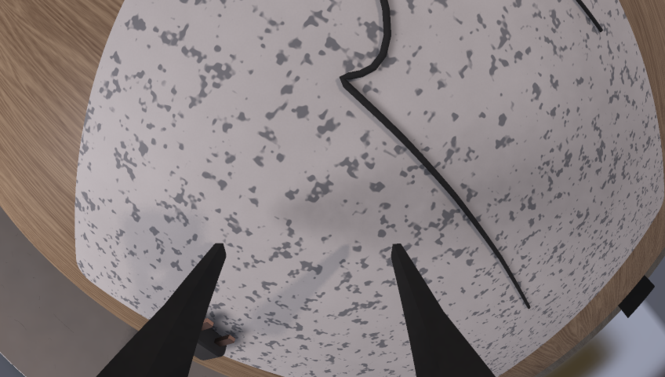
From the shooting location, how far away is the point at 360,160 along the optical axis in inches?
4.80

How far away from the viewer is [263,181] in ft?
0.41

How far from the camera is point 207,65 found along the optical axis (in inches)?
3.92

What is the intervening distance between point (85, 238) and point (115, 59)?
5.27 inches

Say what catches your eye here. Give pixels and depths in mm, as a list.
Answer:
- plug (211,342): 167 mm

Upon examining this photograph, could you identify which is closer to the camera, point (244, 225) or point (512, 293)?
point (244, 225)

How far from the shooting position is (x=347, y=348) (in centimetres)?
19.1

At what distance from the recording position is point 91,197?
0.12 metres

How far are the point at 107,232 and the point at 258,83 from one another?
0.477 feet

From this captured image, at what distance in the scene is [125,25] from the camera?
85 millimetres

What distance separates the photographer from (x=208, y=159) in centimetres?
11.9

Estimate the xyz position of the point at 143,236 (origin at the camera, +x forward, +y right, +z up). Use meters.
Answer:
(0.137, -0.117, -0.029)

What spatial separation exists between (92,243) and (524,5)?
0.30m

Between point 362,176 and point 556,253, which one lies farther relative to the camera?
point 556,253

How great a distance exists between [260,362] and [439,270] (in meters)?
0.17

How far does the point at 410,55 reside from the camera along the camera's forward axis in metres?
0.10

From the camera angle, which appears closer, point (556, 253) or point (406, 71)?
point (406, 71)

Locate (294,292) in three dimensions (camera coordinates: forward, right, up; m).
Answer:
(0.158, -0.024, -0.065)
